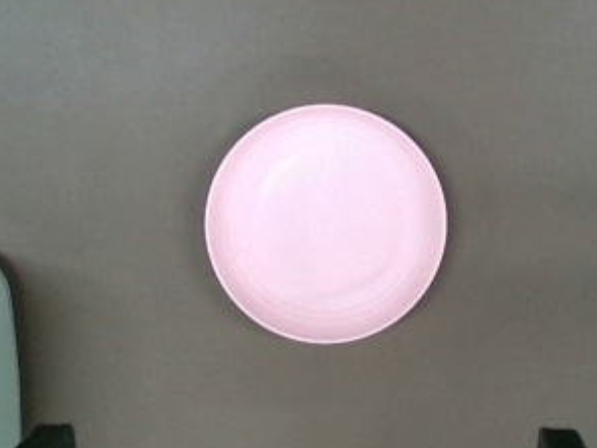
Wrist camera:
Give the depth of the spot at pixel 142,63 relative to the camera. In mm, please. 658
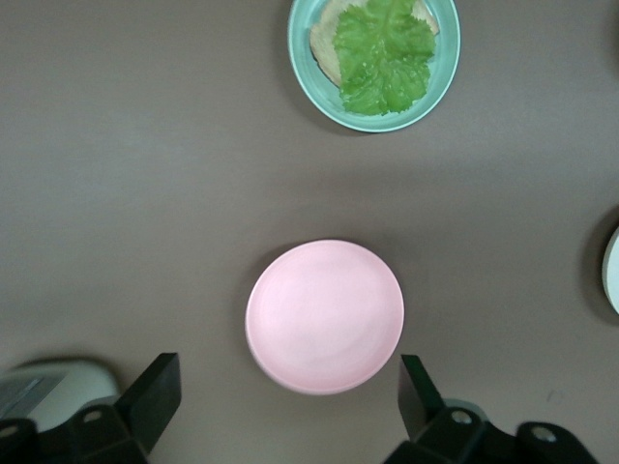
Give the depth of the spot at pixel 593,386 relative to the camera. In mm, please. 564
